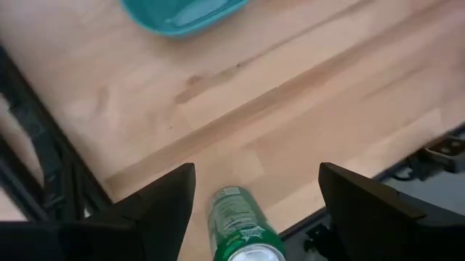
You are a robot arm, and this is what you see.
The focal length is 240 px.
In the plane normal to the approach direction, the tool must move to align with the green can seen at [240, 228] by 0.5 centimeters left and 9.8 centimeters down.
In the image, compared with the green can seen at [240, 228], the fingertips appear higher.
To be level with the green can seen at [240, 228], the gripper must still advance 7.3 centimeters.
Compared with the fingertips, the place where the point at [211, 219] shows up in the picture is lower.
